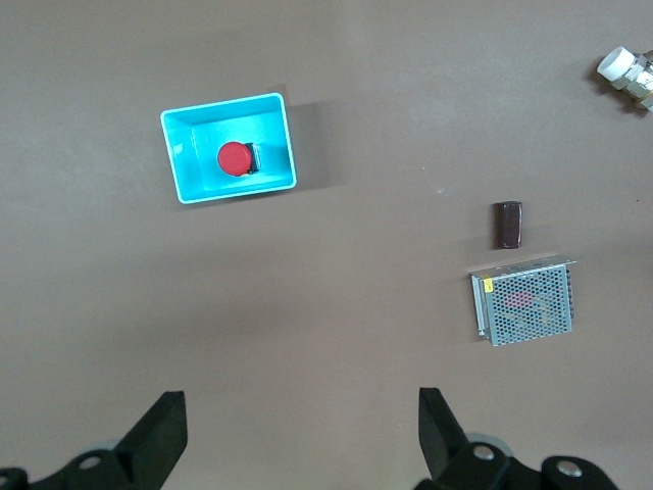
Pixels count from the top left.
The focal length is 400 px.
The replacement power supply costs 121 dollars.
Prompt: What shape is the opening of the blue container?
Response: Rectangular with rounded corners

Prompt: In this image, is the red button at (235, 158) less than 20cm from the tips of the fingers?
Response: No.

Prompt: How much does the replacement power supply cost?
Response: 121 dollars

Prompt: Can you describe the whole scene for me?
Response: A bright blue tray with a red round-topped item inside sits on a plain greyish-brown surface. To the right are a small dark cylinder-like object, a perforated box with a yellow label, and a clear container with a white cap that is partly cut off by the edge. Two black gripper fingers reach in from the bottom.

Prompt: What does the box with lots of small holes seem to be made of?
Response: Metal

